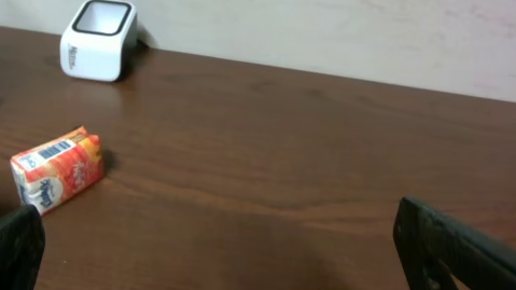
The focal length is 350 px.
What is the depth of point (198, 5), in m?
0.59
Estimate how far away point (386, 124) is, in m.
0.48
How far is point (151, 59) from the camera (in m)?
0.59
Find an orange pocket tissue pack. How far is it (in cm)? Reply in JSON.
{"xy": [56, 169], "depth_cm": 28.5}
